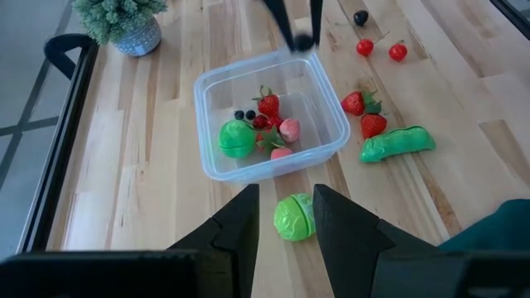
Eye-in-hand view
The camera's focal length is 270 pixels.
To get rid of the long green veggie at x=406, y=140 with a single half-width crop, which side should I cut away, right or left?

right

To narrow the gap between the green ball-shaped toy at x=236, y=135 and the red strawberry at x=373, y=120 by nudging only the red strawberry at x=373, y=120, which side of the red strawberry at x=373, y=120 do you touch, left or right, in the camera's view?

right

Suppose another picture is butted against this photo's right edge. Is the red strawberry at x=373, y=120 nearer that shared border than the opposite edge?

yes

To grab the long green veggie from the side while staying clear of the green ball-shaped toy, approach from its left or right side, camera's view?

right

